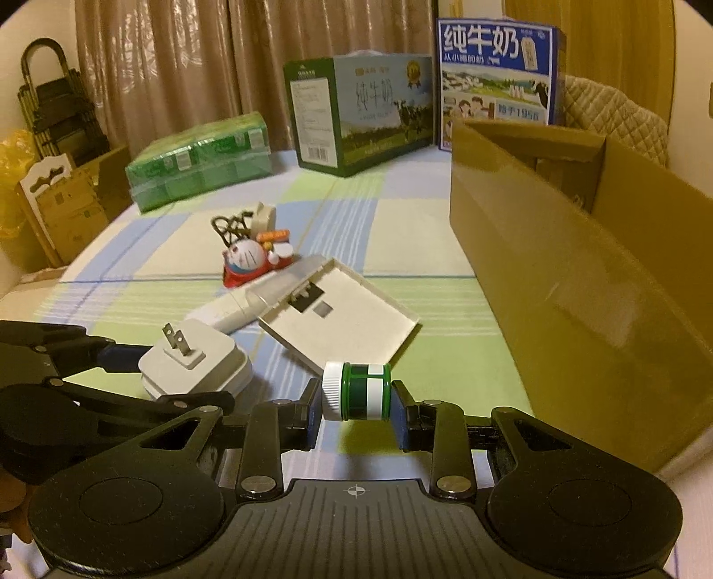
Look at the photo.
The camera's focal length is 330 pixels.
Prompt: How far is it from the point at (x=236, y=269) over to the point at (x=456, y=287) (centimeters)? Format: JSON
Response: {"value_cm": 20.2}

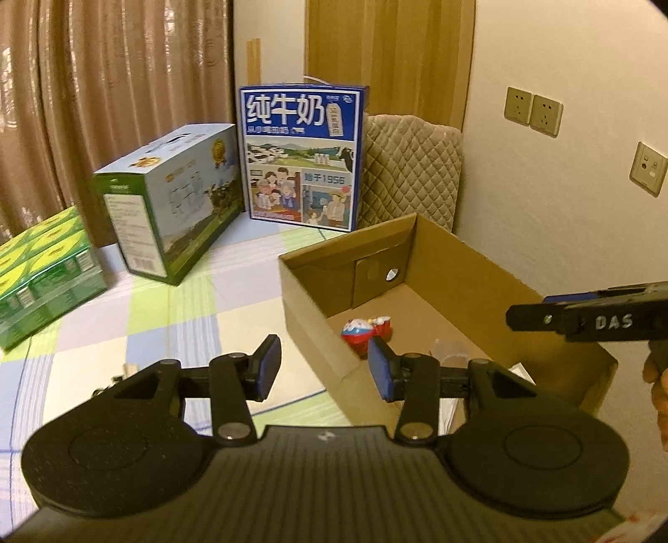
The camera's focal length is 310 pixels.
Prompt: How far is it from the point at (x=416, y=302) over to the point at (x=526, y=104) (centimeters)? Format: JSON
Response: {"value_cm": 60.5}

